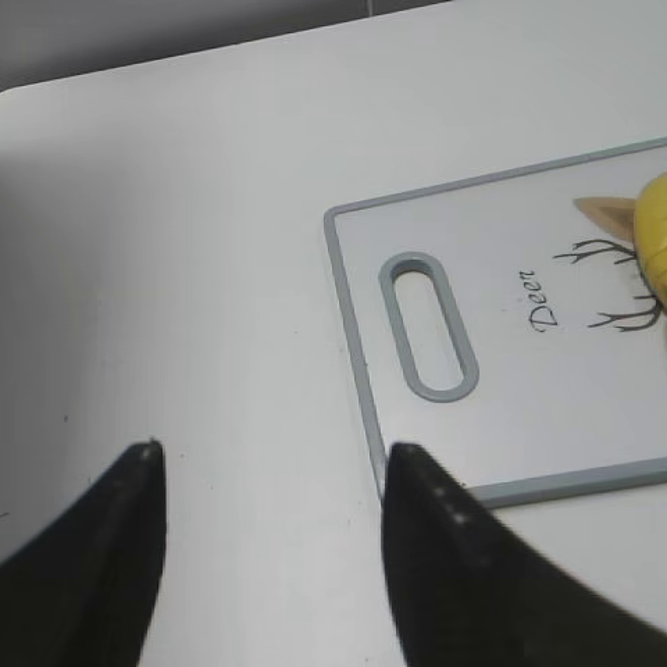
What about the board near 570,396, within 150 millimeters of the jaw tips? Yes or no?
no
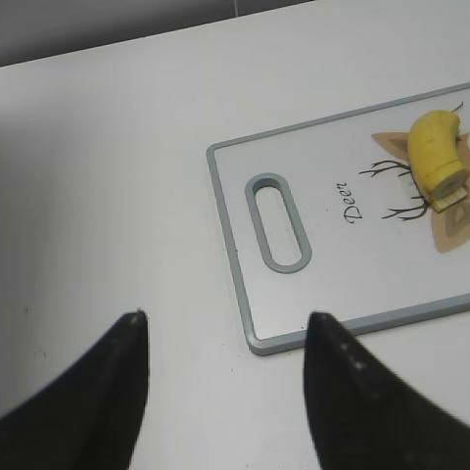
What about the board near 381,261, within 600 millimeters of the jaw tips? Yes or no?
yes
